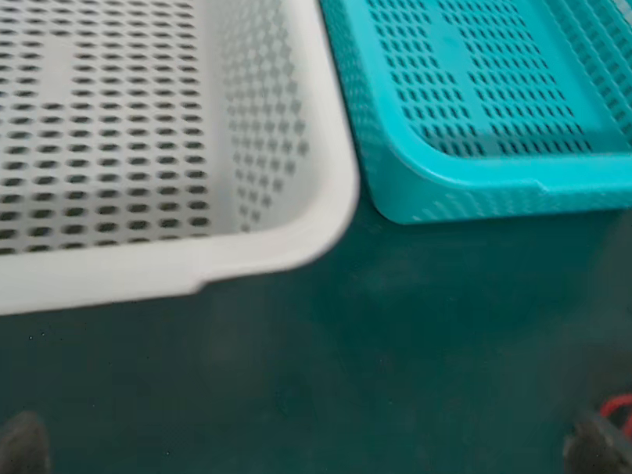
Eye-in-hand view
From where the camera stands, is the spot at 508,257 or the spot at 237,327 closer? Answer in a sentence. Depth-wise, of the spot at 508,257 and the spot at 237,327, the nearer is the spot at 237,327.
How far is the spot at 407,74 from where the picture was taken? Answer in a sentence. The spot at 407,74 is at a depth of 14.8 inches.
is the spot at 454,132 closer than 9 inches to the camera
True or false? false
